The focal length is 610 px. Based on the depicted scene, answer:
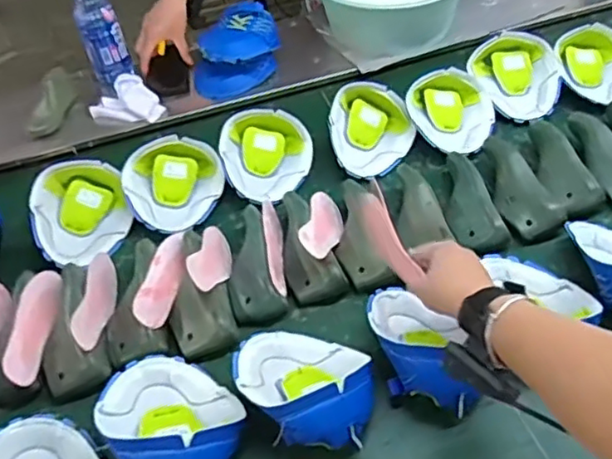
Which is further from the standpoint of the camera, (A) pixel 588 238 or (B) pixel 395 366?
(A) pixel 588 238

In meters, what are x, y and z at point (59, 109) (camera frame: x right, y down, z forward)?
(-0.432, -0.212, 1.084)

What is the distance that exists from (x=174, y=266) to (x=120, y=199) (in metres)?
0.20

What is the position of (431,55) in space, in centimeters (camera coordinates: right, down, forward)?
(24.1, -33.5, 114.6)

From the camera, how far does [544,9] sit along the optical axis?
48.36 inches

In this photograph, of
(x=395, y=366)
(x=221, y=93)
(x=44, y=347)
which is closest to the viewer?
(x=395, y=366)

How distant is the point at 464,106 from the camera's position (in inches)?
40.18

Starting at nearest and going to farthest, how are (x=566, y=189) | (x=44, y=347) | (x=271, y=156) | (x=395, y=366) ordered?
(x=395, y=366), (x=44, y=347), (x=566, y=189), (x=271, y=156)

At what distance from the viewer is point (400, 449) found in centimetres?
66.0

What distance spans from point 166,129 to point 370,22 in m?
0.42

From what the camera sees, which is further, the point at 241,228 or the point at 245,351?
the point at 241,228

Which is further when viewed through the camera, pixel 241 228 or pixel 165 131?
pixel 165 131

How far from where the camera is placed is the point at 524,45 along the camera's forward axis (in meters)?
1.02

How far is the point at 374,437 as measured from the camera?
0.67m

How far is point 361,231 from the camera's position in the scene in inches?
32.18

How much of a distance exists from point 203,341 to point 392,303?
0.764 feet

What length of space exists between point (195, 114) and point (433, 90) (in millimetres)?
408

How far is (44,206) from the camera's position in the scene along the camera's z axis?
2.924ft

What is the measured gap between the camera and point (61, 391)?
726 millimetres

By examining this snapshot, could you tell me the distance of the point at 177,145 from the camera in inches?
38.18

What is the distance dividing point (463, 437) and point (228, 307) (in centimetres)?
31.2

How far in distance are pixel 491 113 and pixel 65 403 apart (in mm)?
749

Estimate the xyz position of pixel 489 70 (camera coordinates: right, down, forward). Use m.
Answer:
(0.320, -0.276, 1.040)
